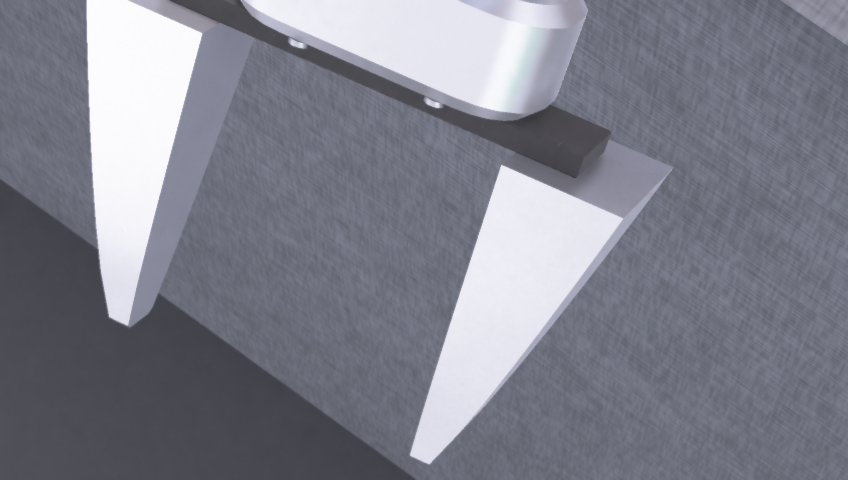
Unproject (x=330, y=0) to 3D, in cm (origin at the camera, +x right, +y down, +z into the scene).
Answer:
(-2.1, -5.3, 76.5)

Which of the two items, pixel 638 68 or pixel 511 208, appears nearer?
pixel 511 208

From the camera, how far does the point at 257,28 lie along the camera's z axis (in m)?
0.783

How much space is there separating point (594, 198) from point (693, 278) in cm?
31.2

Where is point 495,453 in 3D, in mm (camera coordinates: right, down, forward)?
(30, 91, 1470)

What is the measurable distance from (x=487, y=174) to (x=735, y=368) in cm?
10.2

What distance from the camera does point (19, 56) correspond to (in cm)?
141.9

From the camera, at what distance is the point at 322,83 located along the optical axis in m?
1.156

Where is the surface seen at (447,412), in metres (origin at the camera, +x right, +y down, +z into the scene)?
(0.005, 0.040, 0.794)

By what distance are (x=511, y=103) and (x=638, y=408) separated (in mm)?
497

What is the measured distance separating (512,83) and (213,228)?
705 mm

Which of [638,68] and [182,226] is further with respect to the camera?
[638,68]

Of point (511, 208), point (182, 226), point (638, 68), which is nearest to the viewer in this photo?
point (511, 208)

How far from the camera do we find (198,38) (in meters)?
0.777

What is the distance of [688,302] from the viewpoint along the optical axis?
3.591 ft

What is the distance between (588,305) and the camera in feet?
3.854

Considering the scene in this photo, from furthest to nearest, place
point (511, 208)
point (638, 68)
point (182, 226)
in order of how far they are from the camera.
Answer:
point (638, 68) → point (182, 226) → point (511, 208)

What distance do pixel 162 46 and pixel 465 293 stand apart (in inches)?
3.48

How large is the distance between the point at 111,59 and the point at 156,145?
2.2cm

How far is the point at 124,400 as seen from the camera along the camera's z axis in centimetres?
164.2

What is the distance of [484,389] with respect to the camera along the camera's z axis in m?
0.788

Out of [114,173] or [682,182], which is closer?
[114,173]

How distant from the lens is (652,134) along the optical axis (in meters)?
0.978
